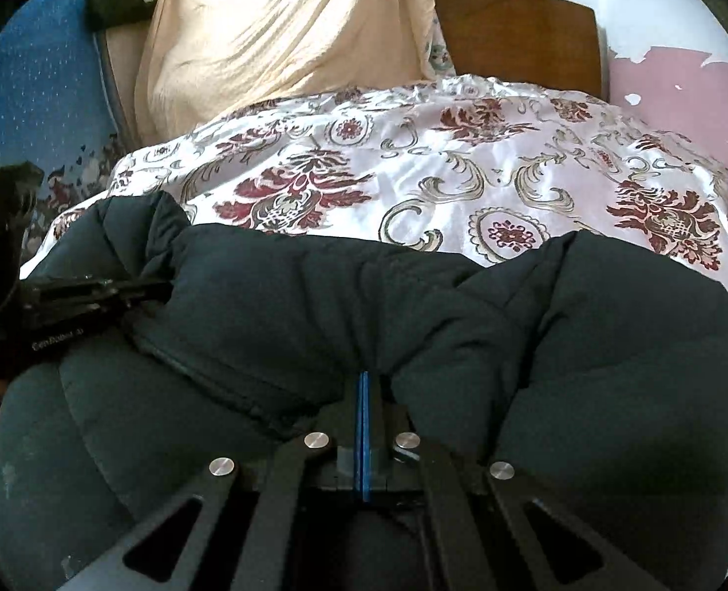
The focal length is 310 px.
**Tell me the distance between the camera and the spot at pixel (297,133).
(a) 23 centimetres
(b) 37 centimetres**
b

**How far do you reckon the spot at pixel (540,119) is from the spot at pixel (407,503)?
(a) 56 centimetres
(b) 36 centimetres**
a

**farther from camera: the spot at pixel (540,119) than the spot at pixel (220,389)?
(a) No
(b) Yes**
b

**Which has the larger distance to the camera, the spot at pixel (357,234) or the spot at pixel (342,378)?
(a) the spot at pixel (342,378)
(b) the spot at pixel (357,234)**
b

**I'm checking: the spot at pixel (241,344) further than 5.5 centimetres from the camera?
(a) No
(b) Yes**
b

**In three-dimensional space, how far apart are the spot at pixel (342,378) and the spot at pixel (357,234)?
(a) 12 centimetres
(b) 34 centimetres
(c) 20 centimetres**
a

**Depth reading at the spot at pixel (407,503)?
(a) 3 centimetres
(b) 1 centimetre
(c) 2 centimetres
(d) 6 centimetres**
d

